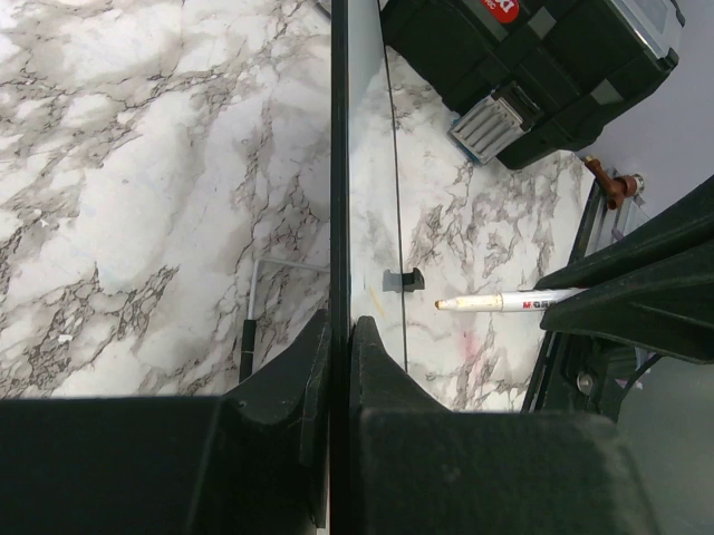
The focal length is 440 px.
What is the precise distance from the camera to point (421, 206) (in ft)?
1.653

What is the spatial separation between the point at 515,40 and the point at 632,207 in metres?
0.433

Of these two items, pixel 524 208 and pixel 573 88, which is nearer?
pixel 573 88

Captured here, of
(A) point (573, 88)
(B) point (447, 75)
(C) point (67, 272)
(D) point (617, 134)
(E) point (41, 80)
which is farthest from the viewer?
(D) point (617, 134)

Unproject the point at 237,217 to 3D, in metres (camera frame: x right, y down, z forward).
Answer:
(-0.109, -0.049, 0.388)

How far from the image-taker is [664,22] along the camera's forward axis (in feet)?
1.541

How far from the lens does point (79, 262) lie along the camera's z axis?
317 mm

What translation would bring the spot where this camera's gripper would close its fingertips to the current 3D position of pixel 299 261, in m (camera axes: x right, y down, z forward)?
(-0.050, -0.029, 0.257)

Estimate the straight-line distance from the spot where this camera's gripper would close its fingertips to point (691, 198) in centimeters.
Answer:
15.8

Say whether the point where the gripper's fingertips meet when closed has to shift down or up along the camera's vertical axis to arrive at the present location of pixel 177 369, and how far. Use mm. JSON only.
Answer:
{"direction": "down", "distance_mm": 55}

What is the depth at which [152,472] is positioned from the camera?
31mm

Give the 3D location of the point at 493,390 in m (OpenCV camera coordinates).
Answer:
(0.147, 0.130, 0.480)

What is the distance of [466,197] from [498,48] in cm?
16.9

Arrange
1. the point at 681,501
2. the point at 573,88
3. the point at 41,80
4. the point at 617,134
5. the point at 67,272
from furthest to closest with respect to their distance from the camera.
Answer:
the point at 617,134
the point at 681,501
the point at 573,88
the point at 41,80
the point at 67,272

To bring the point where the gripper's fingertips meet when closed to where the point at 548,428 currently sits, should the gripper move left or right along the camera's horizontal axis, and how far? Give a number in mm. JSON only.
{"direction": "right", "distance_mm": 21}

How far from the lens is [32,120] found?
12.90 inches

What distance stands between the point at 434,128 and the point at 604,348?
0.366 meters

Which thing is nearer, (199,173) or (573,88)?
(199,173)

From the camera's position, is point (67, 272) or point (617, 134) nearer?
point (67, 272)

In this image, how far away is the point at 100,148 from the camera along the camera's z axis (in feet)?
1.136

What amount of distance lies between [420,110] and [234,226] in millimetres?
298

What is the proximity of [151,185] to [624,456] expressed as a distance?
15.26 inches

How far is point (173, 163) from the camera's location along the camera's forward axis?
0.372m

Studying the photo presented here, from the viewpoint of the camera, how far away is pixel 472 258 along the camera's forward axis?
52.2 centimetres

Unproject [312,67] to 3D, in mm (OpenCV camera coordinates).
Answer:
(-52, -228, 482)

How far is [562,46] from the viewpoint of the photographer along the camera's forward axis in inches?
17.80
